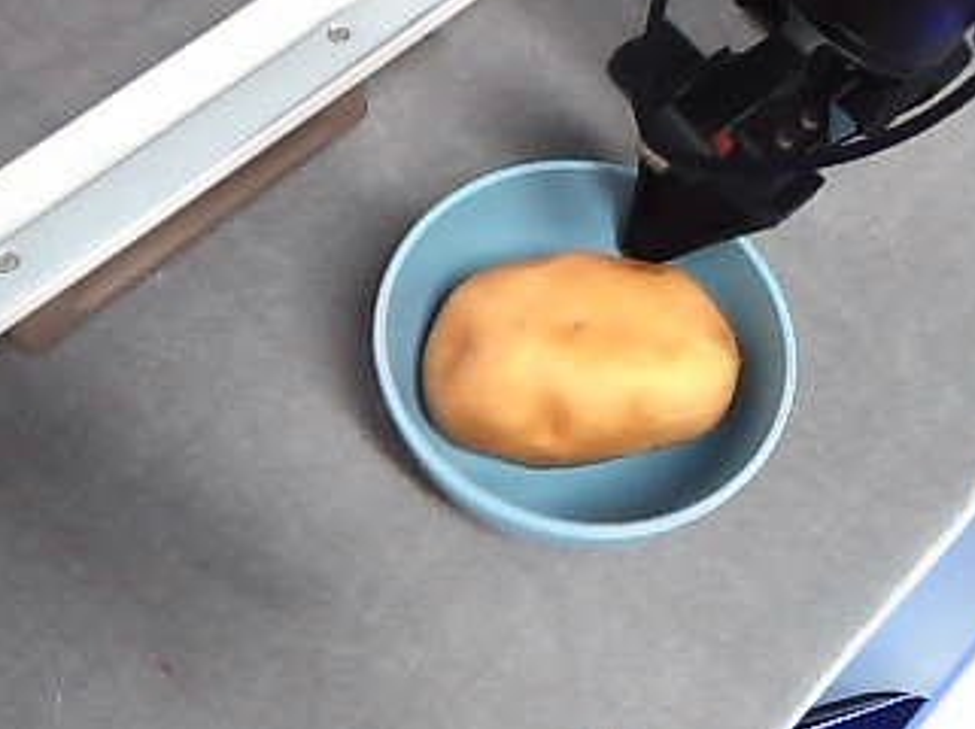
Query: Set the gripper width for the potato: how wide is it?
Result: About 2.4 in.
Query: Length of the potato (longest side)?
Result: About 3.6 in.
